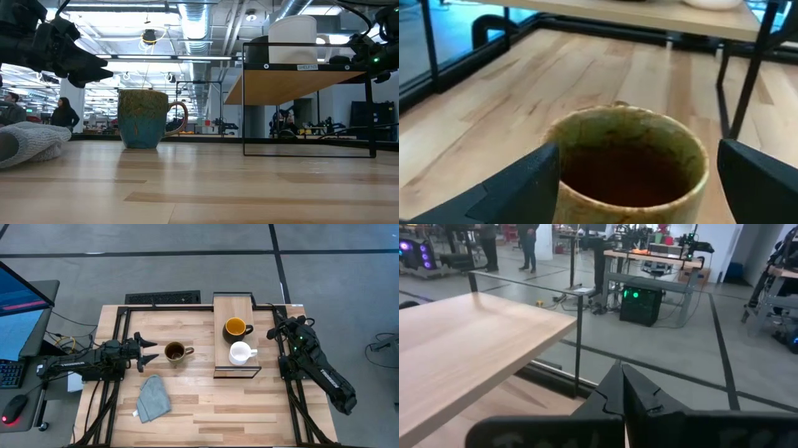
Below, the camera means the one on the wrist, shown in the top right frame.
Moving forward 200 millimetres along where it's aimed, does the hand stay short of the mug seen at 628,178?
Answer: no
